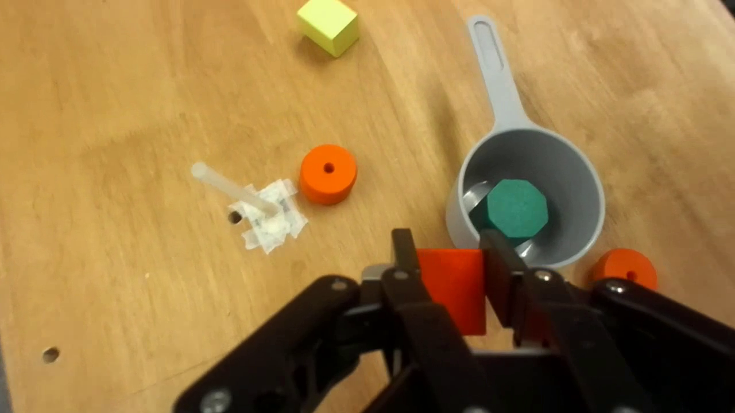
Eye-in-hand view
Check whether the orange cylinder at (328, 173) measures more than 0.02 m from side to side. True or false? true
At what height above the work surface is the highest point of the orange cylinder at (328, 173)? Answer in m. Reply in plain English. It reaches 0.021 m.
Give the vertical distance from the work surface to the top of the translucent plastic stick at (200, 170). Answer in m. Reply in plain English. Its top is 0.096 m up.
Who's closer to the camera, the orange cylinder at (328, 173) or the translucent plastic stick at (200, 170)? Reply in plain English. Looks like the translucent plastic stick.
